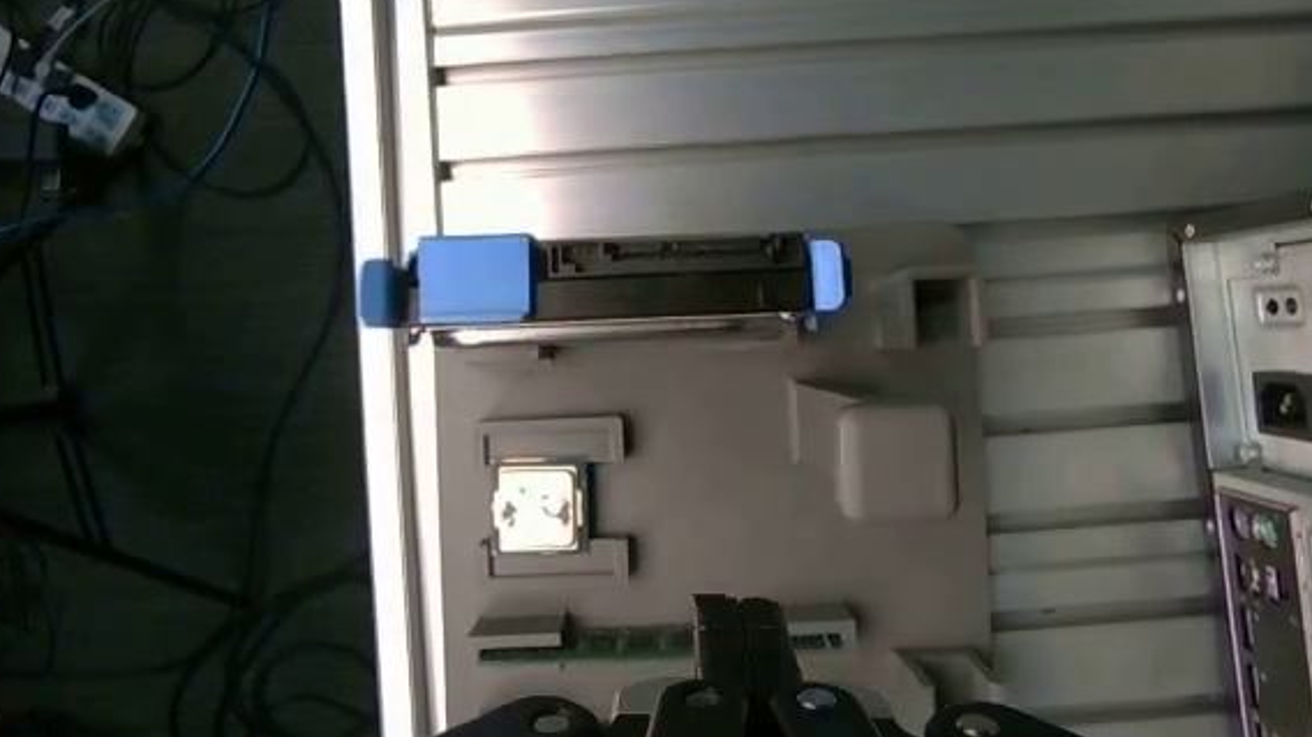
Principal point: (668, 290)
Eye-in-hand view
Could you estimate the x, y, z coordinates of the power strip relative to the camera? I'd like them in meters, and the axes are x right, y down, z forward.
(-0.731, -0.221, 1.168)
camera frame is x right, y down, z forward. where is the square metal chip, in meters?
(-0.050, 0.079, 0.350)
